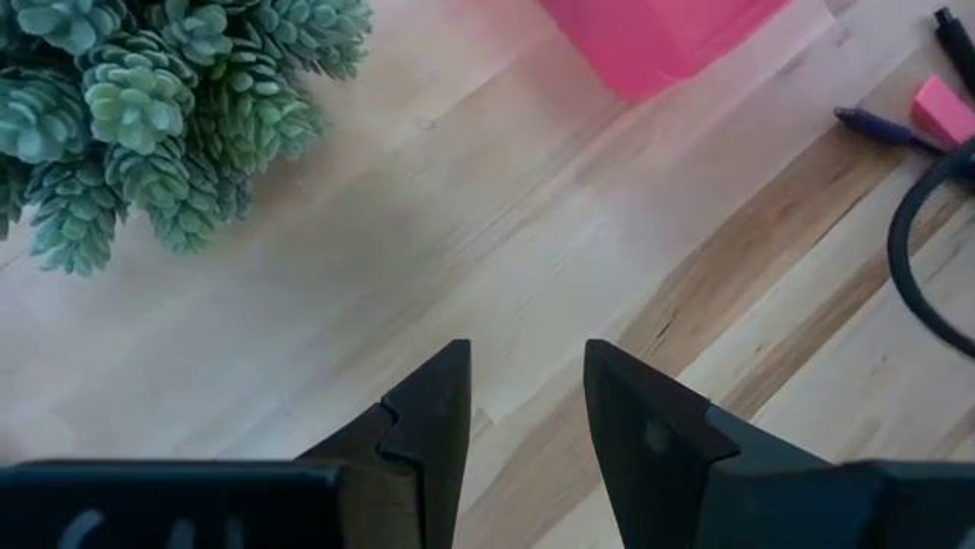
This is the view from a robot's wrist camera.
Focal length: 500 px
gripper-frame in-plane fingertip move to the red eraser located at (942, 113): right: 253 millimetres, then up: 49 millimetres
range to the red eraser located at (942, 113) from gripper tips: 329 millimetres
